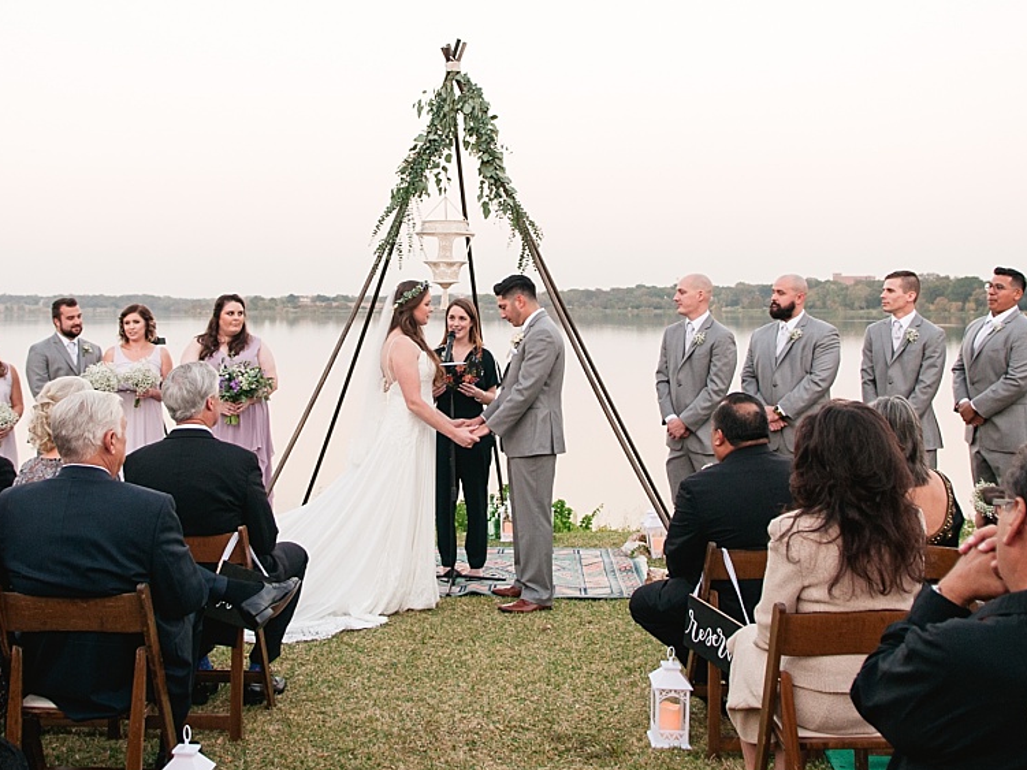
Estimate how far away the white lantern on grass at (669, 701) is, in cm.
427.0
